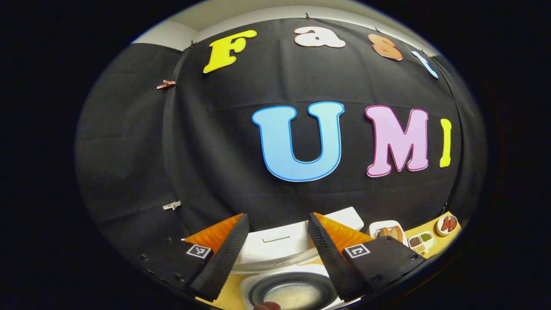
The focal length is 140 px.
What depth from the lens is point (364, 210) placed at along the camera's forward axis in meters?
0.437

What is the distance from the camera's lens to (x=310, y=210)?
48.9 cm

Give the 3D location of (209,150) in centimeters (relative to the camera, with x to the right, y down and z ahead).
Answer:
(-27.9, -3.3, 52.2)

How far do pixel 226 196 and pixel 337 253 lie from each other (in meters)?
0.559

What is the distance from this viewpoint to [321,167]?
1.507 feet

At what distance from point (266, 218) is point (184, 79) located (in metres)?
0.883

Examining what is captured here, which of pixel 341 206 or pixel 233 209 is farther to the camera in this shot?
pixel 233 209

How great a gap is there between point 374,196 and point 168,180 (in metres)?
0.947

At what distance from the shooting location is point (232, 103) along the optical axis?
0.483m

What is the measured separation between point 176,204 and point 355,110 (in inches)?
37.02

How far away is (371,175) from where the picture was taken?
420mm

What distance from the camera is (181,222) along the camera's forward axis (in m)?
0.548

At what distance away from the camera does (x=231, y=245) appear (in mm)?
86

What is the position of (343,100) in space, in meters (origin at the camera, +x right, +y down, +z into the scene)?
(0.239, -0.234, 0.415)

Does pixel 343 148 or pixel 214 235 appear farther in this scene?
pixel 343 148

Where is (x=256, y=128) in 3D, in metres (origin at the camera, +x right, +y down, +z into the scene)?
(-0.075, -0.122, 0.489)

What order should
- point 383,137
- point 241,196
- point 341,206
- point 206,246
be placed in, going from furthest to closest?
1. point 241,196
2. point 341,206
3. point 383,137
4. point 206,246

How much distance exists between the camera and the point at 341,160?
450mm

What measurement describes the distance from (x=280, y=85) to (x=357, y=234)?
1.726 ft

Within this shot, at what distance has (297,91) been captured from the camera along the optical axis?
440 mm

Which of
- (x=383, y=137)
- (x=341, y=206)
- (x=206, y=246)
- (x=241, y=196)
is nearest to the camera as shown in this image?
(x=206, y=246)

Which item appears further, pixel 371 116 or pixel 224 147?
pixel 224 147

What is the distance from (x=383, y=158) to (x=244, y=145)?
52.9 centimetres
